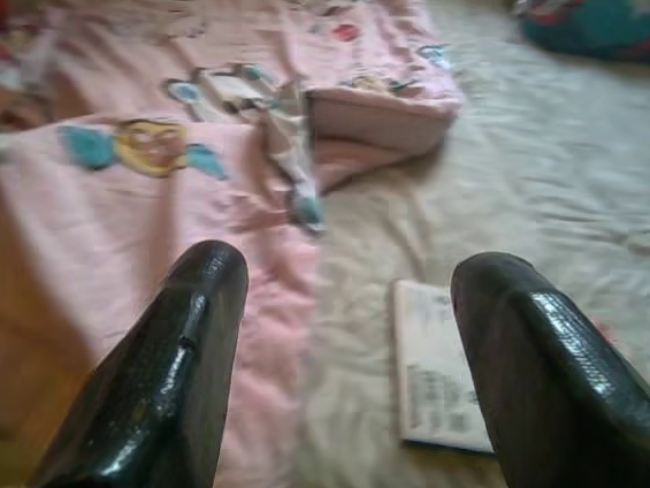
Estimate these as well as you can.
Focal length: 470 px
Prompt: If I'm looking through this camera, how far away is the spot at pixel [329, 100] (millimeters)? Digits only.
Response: 536

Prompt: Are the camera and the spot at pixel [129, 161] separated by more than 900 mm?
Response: No

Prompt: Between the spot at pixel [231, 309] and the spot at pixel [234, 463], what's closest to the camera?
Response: spot at pixel [231, 309]

